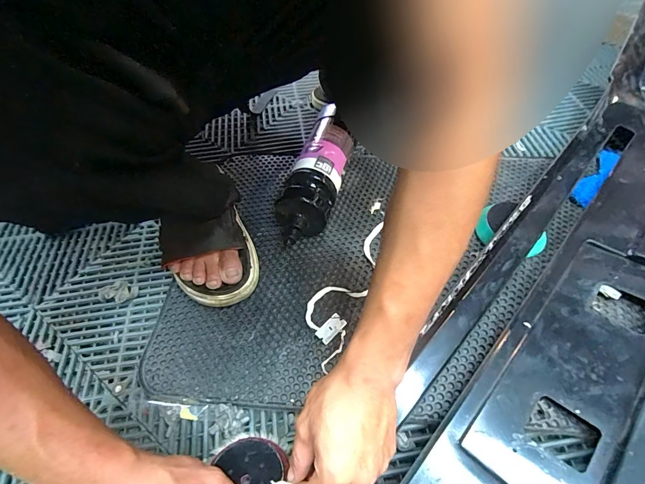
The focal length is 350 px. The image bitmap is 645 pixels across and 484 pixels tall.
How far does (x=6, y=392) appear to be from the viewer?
9.78 inches

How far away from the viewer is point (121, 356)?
44.9 centimetres

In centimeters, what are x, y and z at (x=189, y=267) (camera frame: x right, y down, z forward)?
(-18.3, 3.6, 48.0)

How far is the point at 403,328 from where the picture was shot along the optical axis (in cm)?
27.9

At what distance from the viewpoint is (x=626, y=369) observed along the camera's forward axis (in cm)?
38.2

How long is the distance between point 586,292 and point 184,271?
20.97 inches

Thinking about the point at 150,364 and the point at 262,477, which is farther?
the point at 150,364

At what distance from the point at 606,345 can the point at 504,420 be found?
15.8cm

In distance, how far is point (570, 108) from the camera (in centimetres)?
72.2

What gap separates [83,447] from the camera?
0.855 ft

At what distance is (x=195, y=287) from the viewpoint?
469 mm

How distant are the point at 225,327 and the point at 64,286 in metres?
0.266

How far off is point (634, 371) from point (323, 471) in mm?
361

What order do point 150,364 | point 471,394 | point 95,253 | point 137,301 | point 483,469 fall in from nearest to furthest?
point 483,469 < point 471,394 < point 150,364 < point 137,301 < point 95,253

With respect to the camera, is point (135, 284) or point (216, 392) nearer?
point (216, 392)

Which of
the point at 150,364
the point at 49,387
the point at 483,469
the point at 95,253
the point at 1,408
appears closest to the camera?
the point at 1,408

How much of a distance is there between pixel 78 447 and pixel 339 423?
19.7 centimetres

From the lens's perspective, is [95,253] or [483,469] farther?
[95,253]

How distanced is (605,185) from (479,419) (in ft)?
1.395

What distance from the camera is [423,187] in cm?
26.4

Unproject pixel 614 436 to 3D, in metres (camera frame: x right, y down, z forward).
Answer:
(0.291, 0.194, 0.341)

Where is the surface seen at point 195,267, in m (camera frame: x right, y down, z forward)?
(-0.174, 0.035, 0.480)

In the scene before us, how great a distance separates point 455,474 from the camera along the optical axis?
33.9 cm
